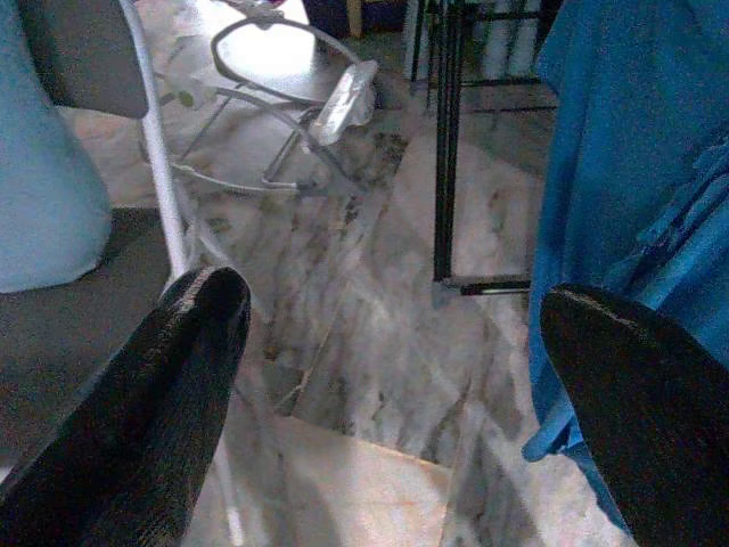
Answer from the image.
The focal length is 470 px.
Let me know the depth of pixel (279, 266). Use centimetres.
101.5 centimetres
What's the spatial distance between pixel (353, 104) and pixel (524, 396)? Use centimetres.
72.0 centimetres
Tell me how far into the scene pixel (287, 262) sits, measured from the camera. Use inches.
40.1 inches
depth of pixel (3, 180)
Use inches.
16.9 inches
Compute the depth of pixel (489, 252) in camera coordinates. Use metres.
1.017 metres
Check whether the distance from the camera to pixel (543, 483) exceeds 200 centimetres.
nope
